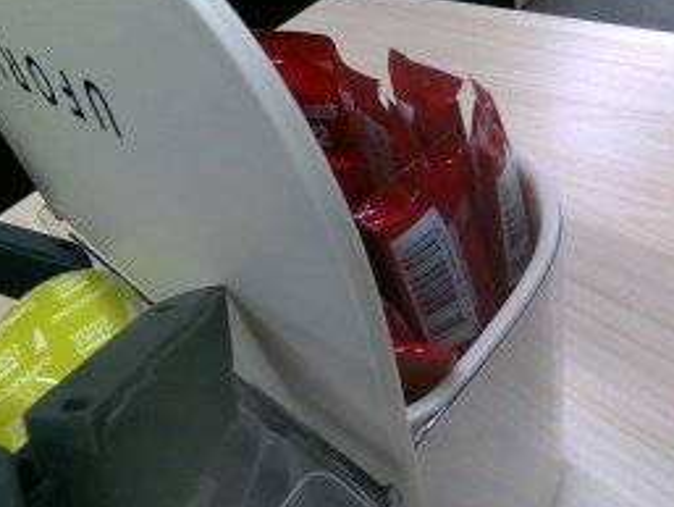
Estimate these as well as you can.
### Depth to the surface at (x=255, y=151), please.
It's 6.4 cm away.

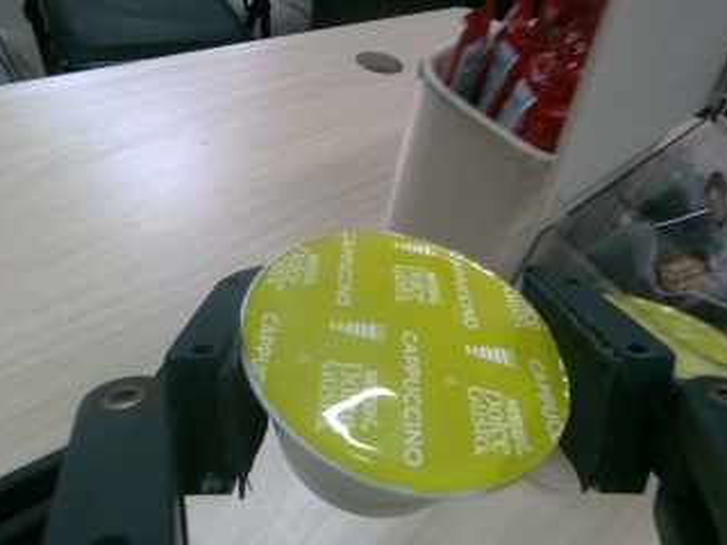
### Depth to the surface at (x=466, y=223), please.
It's 18.6 cm away.

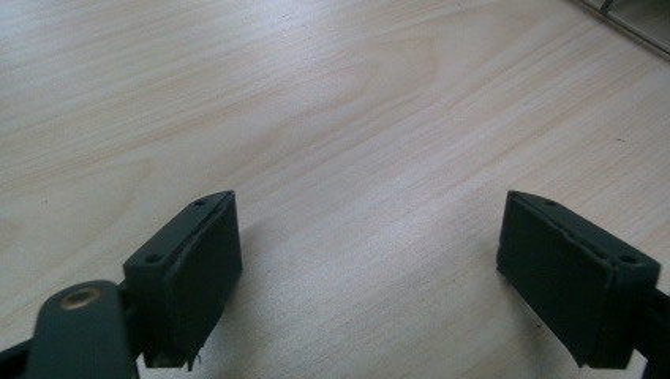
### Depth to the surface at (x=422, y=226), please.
It's 11.2 cm away.

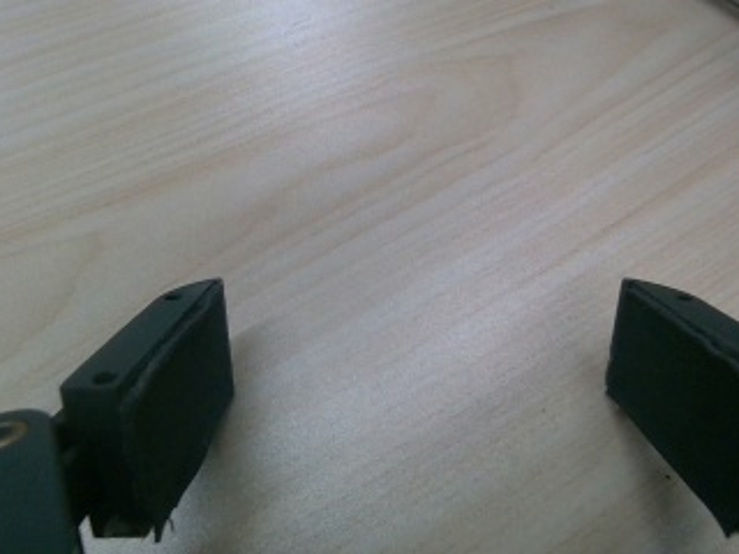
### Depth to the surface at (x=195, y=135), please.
It's 14.0 cm away.

